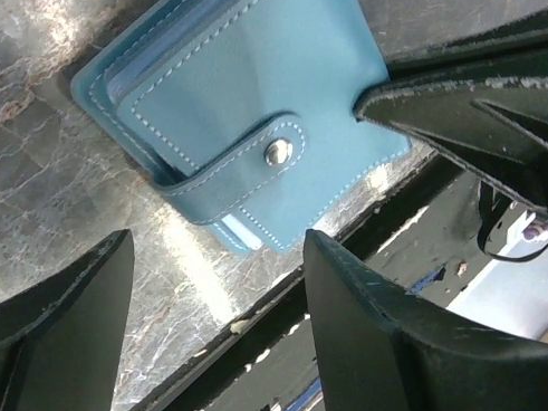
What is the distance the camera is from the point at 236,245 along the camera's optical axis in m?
0.181

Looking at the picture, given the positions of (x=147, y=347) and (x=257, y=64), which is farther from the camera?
(x=147, y=347)

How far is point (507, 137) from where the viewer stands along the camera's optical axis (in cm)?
17.5

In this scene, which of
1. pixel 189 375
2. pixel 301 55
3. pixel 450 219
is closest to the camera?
pixel 301 55

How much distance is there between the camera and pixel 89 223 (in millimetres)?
148

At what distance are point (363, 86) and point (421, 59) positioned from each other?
20mm

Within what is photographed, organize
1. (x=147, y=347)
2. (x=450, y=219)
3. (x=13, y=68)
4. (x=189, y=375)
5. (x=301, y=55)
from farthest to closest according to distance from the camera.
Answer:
(x=450, y=219) → (x=189, y=375) → (x=147, y=347) → (x=301, y=55) → (x=13, y=68)

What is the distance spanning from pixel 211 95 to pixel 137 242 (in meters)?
0.062

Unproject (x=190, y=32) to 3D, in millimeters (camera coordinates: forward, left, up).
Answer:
(118, 21, 43)

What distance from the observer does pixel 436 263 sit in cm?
32.5

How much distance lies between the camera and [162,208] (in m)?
0.164

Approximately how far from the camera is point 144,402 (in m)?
0.207

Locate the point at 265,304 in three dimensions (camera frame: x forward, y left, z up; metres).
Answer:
(0.239, 0.005, -0.048)

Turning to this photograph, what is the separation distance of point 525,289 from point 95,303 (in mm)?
472

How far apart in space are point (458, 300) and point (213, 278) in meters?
0.245

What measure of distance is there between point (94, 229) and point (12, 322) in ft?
0.243

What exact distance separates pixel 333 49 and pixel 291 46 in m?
0.016

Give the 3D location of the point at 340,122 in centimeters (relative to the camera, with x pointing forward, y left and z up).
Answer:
(17.0, -2.3, 2.9)

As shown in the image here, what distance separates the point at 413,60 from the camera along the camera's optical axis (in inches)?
6.35

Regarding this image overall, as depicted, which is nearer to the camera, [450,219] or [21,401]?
[21,401]

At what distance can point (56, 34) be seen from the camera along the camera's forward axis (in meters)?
0.118

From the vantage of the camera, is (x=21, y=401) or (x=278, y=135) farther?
(x=278, y=135)

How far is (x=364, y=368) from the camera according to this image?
9.1 centimetres
